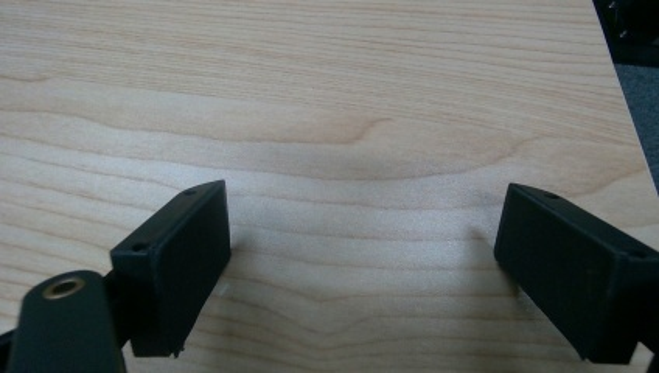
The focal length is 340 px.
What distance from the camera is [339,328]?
9.4 centimetres

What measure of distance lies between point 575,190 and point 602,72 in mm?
63

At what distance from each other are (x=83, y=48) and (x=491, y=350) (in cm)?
19.0

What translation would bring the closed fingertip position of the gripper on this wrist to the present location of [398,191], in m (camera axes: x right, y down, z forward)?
(0.014, -0.005, 0.001)

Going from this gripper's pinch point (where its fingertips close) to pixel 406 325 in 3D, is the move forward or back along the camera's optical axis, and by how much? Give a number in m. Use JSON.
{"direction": "back", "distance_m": 0.018}

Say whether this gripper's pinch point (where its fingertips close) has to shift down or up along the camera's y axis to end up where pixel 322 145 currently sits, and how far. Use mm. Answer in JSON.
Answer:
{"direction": "up", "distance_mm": 21}

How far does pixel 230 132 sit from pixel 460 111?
8.7 centimetres

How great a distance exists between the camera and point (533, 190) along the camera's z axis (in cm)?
8.3

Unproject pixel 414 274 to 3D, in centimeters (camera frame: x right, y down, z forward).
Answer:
(2.5, 2.6, 10.1)

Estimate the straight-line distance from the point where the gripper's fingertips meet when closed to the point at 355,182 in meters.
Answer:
0.008

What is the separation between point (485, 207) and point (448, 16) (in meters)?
0.095

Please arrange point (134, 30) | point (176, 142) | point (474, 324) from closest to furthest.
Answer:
point (474, 324), point (176, 142), point (134, 30)

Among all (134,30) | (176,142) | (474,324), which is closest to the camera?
(474,324)

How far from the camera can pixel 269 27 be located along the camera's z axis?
0.150 metres

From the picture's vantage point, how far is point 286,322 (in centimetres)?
9.4

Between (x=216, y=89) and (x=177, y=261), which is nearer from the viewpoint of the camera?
(x=177, y=261)

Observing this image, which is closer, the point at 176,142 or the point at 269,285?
the point at 269,285

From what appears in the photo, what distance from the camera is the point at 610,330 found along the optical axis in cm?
6.1

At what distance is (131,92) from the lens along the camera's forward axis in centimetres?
13.2

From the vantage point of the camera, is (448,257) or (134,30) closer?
(448,257)

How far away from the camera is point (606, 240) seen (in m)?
0.061

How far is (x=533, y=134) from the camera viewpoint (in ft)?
0.408

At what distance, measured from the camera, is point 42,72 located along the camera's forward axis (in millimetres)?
137

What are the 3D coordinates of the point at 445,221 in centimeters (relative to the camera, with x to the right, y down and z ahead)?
(3.7, 1.1, 10.9)

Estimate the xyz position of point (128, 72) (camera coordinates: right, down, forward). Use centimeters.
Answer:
(-8.2, -4.7, 13.7)

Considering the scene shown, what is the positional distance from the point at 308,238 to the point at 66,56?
131 mm

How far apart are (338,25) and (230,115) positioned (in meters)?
0.065
